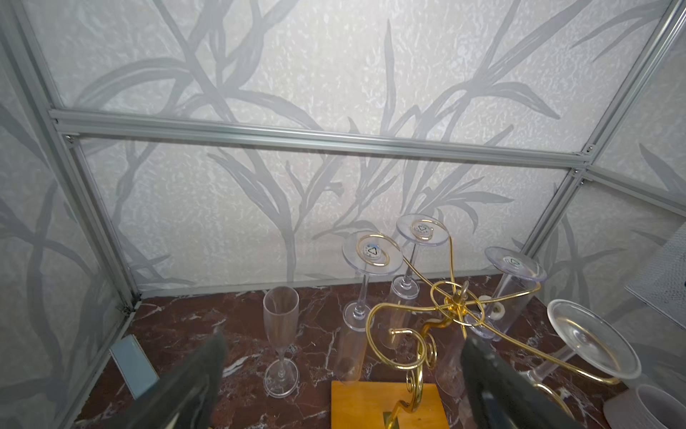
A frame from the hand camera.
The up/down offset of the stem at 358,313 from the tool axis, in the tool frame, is 177 millimetres down.
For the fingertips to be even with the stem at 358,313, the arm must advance 175 millimetres.
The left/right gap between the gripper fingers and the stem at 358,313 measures 23 millimetres to the right.
